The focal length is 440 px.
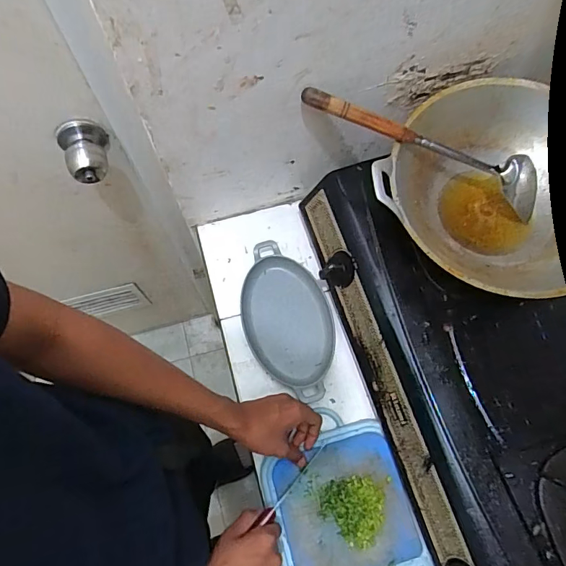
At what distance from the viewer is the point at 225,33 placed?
16.90 inches

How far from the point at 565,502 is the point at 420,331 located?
246 millimetres

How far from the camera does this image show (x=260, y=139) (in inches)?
23.54

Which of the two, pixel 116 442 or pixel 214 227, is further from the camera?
pixel 214 227

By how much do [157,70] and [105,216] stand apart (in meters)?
0.414

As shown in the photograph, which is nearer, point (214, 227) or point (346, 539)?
point (346, 539)

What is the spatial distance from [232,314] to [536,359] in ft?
1.421

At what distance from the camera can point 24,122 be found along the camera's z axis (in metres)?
0.558

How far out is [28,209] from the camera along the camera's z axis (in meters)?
0.736

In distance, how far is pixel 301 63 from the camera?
0.490m

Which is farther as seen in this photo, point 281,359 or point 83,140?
point 281,359

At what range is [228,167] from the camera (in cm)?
63.2

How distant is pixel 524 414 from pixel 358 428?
21.8 cm

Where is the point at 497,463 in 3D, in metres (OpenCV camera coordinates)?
(0.256, 0.215, 0.527)

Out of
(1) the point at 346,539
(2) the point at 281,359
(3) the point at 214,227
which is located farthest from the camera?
(3) the point at 214,227

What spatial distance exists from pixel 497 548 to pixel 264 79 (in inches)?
23.42

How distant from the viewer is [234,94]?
1.661 ft

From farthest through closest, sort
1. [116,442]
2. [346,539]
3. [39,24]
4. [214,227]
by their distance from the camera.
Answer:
[214,227] > [346,539] > [39,24] > [116,442]

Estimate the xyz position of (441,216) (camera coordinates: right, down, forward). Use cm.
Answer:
(21.8, -9.2, 60.8)

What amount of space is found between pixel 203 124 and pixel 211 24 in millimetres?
136

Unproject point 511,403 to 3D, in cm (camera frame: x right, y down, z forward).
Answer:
(28.4, 14.9, 54.9)

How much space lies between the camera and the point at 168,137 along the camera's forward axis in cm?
54.0

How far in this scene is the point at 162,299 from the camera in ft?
4.059
